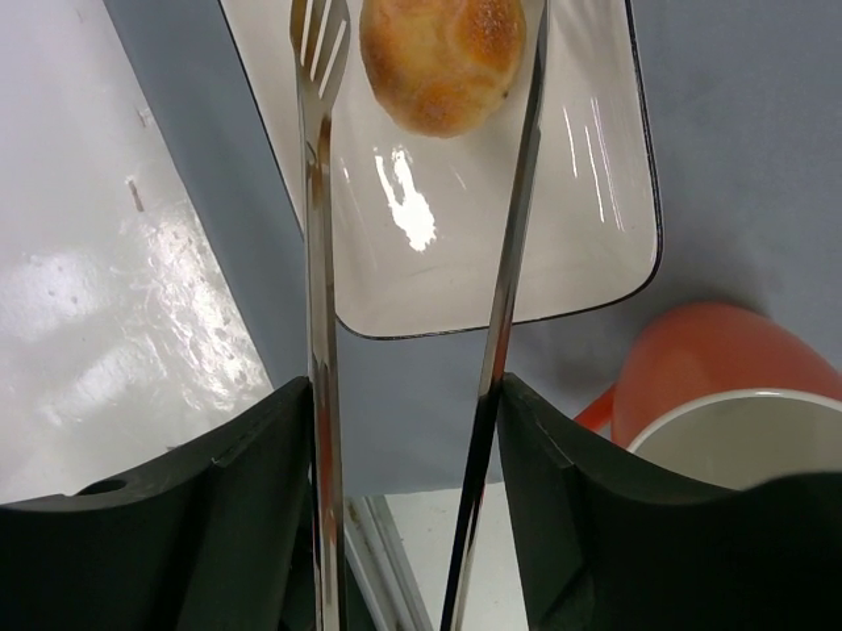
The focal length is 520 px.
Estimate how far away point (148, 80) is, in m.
0.262
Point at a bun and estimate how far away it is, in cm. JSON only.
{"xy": [440, 58], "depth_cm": 17.7}
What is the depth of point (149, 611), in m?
0.065
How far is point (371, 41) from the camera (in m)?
0.183
